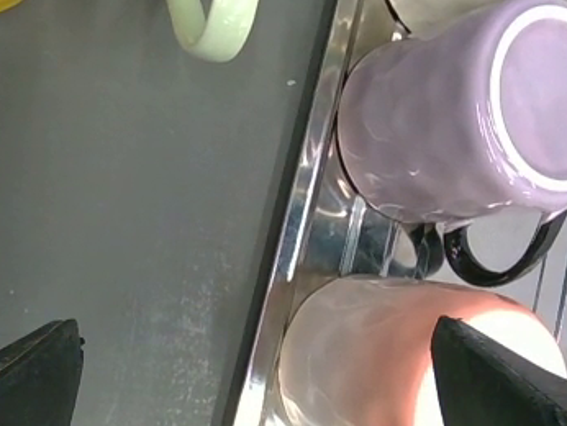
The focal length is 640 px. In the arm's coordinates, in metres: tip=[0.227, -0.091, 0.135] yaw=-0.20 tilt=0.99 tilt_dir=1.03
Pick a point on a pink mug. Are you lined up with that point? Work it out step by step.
Pink mug: pixel (405, 390)
Where the gripper would land if lowered vertically: (119, 310)
Offset right in the image ≈ 0.075 m
Offset up in the image ≈ -0.025 m
Image right, in the arm's axes = (cos(yaw), sin(yaw)) = (cos(-0.20), sin(-0.20)) = (0.980, -0.199)
Image up, in the arm's axes = (-sin(yaw), cos(yaw)) = (0.199, 0.980)
Move = offset right × image right + offset up × image up = 0.075 × (0.980, -0.199) + (-0.025) × (0.199, 0.980) = (0.069, -0.039) m
New position = tip + move = (0.227, -0.091) + (0.069, -0.039) = (0.296, -0.130) m
Length of the move = √(0.069² + (-0.039)²) = 0.079 m
Lined up (within 0.02 m)? 0.079 ≥ 0.02, so no
